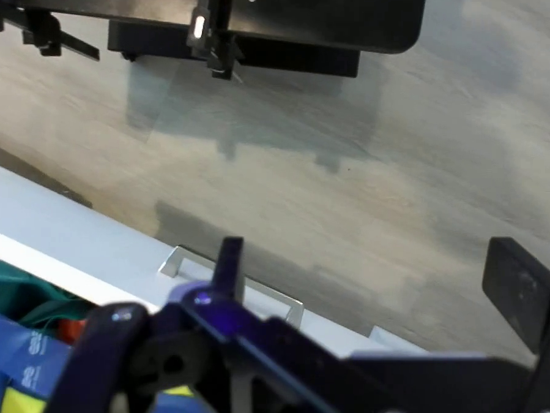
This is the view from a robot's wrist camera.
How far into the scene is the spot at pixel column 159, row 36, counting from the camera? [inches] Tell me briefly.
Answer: 42.6in from the camera.
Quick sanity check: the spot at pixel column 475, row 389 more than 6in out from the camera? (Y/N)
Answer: N
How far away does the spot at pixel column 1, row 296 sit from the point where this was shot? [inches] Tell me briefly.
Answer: 16.3in or so.
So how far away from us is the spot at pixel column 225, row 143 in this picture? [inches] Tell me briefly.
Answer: The spot at pixel column 225, row 143 sits about 47.1in away.
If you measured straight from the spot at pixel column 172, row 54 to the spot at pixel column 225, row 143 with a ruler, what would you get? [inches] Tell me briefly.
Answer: Straight line: 10.1in.
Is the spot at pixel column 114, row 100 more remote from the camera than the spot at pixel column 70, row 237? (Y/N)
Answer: Y
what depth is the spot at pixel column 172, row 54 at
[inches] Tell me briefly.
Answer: It's about 42.7in away.
